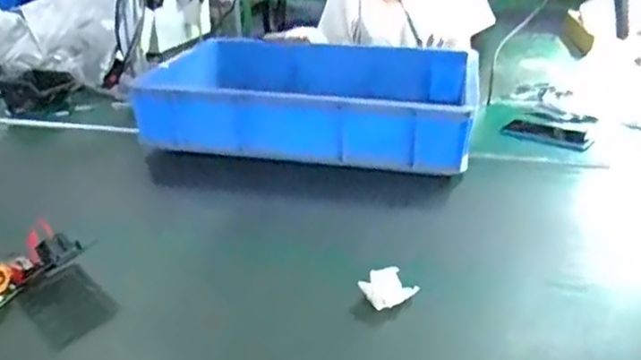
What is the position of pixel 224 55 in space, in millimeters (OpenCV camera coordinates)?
(-216, -278, 1442)

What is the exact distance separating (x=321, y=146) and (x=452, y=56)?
1.573 ft

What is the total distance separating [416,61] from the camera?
4.653 ft

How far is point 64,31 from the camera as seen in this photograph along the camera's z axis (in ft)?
4.794

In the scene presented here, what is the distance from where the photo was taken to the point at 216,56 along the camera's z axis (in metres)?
1.438

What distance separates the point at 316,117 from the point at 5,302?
1.745 feet

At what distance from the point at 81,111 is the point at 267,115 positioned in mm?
563

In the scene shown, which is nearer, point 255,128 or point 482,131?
point 255,128

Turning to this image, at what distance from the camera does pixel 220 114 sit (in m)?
1.091

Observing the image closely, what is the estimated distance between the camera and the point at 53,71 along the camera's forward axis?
1.455 metres

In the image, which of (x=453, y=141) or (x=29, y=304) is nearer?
(x=29, y=304)

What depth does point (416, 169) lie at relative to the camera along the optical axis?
3.428 ft

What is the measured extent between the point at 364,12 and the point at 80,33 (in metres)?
0.687

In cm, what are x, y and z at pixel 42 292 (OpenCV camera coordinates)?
(-33.7, 13.6, 77.9)

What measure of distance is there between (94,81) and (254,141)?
1.950 feet

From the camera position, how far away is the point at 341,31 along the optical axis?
165.7cm

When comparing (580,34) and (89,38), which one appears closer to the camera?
(89,38)

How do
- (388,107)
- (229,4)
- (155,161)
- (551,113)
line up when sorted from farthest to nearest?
(229,4) → (551,113) → (155,161) → (388,107)

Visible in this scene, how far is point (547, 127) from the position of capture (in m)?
1.316

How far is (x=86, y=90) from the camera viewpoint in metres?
1.499

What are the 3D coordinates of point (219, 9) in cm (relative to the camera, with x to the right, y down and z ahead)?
(-32.5, -55.1, 207.7)

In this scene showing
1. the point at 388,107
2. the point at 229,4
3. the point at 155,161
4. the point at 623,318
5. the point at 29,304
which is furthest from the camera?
the point at 229,4

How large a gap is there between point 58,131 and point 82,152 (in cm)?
14.4
